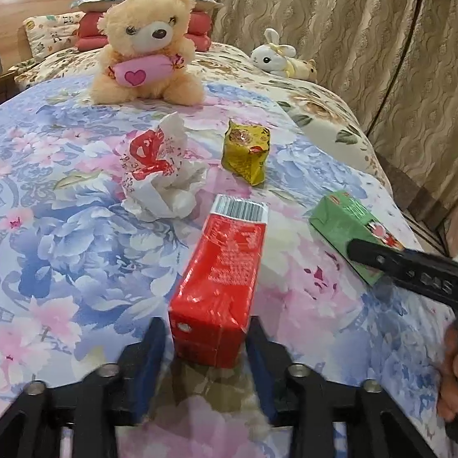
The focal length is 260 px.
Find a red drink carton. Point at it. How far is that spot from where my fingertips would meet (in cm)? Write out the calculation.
Where the fingertips would meet: pixel (201, 325), depth ≈ 13.1 cm
Red drink carton: pixel (219, 289), depth ≈ 10.2 cm
Ahead = object depth - fingertip depth = 10.2 - 13.1 = -2.9 cm
Right of the fingertips ≈ 0.7 cm
Down from the fingertips ≈ -2.3 cm
Total distance = sqrt(ahead^2 + right^2 + down^2) = sqrt((-2.9)^2 + 0.7^2 + (-2.3)^2) = 3.8 cm
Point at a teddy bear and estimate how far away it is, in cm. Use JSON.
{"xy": [144, 50], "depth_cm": 25.8}
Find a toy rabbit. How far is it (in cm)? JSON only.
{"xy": [276, 56], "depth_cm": 70.8}
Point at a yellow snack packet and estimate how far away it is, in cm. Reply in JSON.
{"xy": [247, 153], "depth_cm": 22.1}
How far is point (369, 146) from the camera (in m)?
0.533
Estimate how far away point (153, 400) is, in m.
0.109
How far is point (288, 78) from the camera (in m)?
0.702
